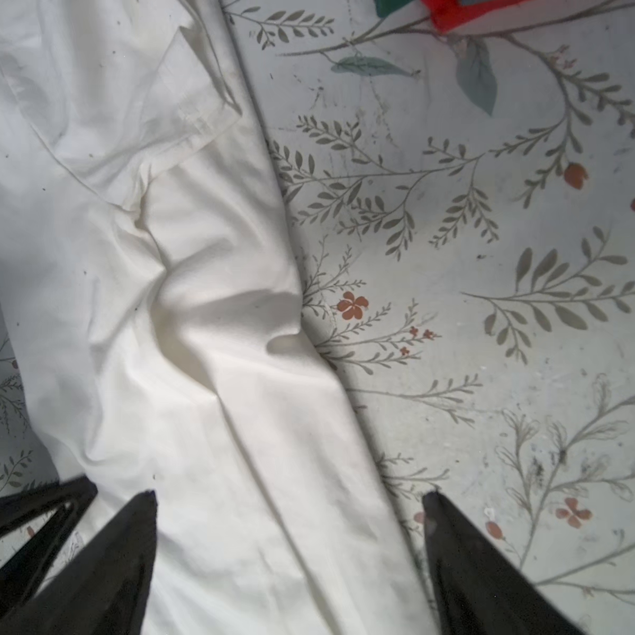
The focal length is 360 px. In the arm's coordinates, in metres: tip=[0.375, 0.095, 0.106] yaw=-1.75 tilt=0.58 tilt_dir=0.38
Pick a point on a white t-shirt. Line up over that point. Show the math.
White t-shirt: pixel (186, 329)
Going straight down, the gripper lands at: (344, 420)
Offset right in the image ~ -0.086 m
Offset up in the image ~ 0.041 m
Image right, in the arm's axes = (cos(yaw), sin(yaw)) = (cos(-1.75), sin(-1.75)) = (-0.178, -0.984)
Image up, in the arm's axes = (-sin(yaw), cos(yaw)) = (0.984, -0.178)
Move = offset right * image right + offset up * image up = -0.086 * (-0.178, -0.984) + 0.041 * (0.984, -0.178) = (0.056, 0.077) m
Target = tip + move = (0.375, 0.095) + (0.056, 0.077) = (0.431, 0.172) m
Length of the move = sqrt(0.056**2 + 0.077**2) = 0.095 m
Already lined up (within 0.02 m)? 0.095 >= 0.02, so no
